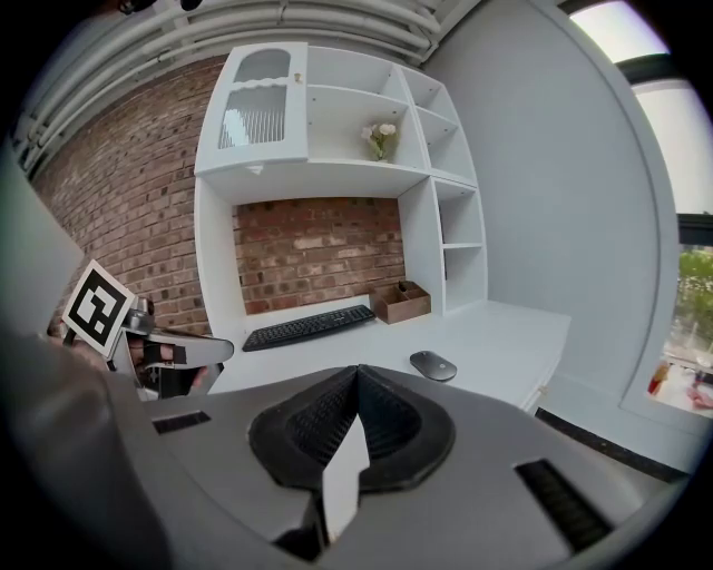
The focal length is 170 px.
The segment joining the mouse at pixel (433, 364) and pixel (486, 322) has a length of 32.1 cm.
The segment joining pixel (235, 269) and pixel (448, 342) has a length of 72.3 cm.
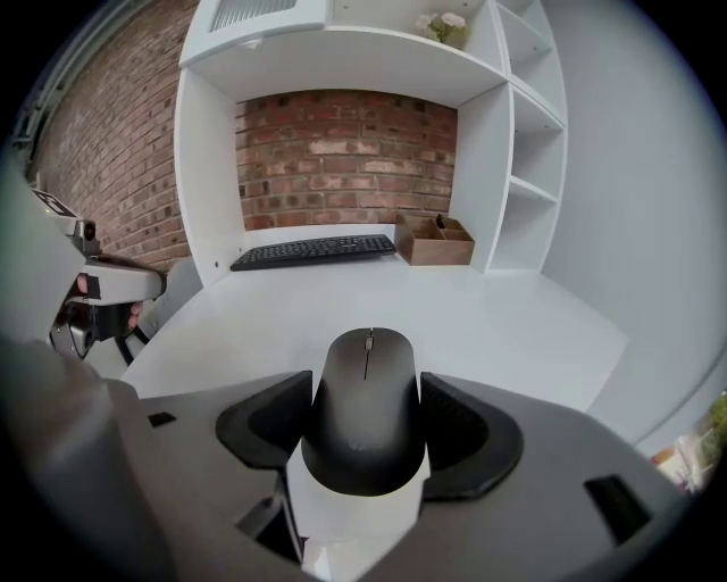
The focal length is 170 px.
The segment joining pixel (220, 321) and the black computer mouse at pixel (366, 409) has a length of 28.4 cm.
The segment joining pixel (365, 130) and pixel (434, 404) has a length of 69.0 cm.
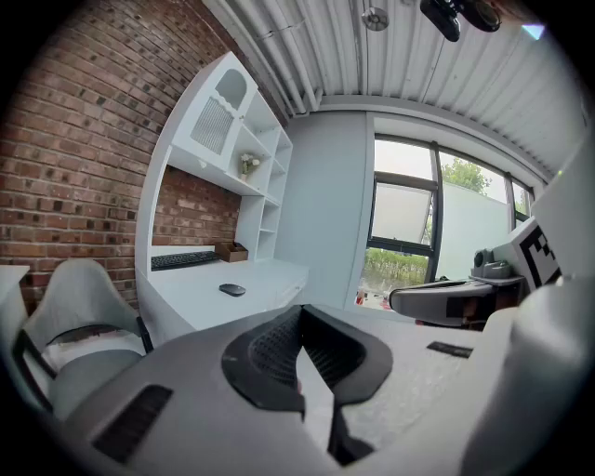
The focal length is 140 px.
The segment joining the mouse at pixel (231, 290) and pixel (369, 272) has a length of 164.5 cm.
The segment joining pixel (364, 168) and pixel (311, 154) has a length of 63.1 cm.
